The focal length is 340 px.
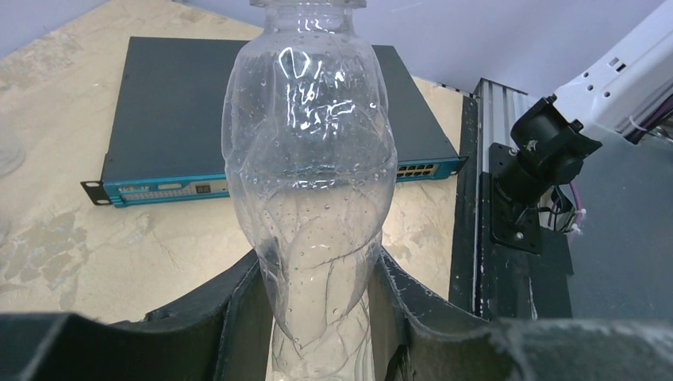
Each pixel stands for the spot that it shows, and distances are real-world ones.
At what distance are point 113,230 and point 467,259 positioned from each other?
419mm

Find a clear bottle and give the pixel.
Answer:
(309, 159)

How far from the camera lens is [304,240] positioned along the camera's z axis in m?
0.10

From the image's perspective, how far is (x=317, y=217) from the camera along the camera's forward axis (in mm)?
95

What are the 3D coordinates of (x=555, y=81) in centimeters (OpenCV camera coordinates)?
(42.1, -21.7, 66.5)

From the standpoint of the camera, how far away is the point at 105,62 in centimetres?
53.9

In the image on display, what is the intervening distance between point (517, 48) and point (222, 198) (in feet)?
1.95

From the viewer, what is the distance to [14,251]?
0.34m

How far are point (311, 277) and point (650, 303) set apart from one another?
543mm

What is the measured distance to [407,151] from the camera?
1.557 feet

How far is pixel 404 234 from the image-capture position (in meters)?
0.44

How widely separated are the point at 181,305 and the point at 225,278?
0.02 meters

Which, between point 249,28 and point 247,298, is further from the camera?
point 249,28

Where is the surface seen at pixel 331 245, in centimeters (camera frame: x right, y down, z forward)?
(-0.3, 1.6, 9.9)

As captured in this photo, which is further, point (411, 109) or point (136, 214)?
point (411, 109)

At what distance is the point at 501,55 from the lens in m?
0.66

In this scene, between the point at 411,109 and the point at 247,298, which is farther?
the point at 411,109

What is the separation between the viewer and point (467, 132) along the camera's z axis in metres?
0.60
